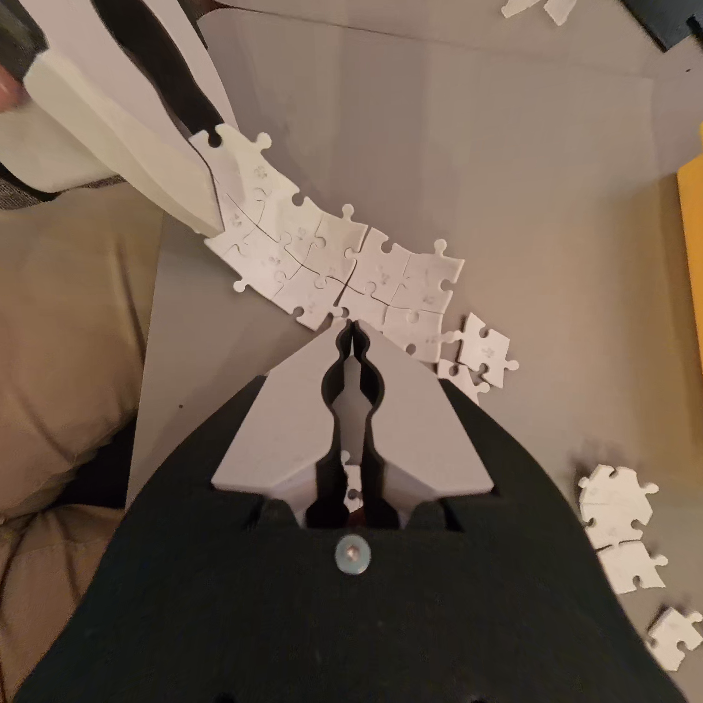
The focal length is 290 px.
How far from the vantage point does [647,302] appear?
0.170 meters

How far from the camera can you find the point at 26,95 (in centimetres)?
8.2

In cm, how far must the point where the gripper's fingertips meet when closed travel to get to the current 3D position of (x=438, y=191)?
8.9

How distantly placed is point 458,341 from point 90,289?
25.0cm

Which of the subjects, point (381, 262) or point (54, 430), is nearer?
point (381, 262)

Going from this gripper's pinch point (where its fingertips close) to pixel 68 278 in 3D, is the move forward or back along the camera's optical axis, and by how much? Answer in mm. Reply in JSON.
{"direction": "forward", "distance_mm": 52}

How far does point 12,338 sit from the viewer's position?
192 mm

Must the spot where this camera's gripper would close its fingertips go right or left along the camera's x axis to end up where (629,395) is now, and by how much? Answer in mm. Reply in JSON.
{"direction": "right", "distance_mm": 156}

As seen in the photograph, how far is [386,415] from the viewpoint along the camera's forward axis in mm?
82

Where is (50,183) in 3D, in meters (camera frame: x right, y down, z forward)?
(-0.100, -0.056, 0.098)

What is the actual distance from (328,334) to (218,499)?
0.070 m

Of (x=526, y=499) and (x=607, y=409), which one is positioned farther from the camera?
(x=607, y=409)

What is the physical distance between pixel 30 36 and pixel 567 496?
0.259 metres

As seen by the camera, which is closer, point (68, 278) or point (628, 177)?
point (628, 177)

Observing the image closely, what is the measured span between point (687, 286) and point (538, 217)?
0.097 meters

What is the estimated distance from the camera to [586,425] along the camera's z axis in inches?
6.46

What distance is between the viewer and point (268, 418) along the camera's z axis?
80mm

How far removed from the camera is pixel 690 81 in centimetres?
19.1

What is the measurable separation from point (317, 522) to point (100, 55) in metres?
0.184

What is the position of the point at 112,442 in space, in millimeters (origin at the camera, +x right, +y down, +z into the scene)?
(-227, 87, 280)

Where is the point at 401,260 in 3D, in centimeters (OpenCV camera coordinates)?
(2.5, -4.6, 15.1)

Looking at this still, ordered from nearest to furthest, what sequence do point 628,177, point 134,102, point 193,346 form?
point 134,102 < point 193,346 < point 628,177

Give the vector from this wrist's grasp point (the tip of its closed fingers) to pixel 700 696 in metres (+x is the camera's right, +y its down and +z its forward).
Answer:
(0.190, 0.203, 0.008)

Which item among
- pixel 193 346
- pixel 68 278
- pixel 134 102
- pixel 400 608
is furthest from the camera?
pixel 68 278

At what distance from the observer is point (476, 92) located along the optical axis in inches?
6.67

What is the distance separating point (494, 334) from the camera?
6.31 inches
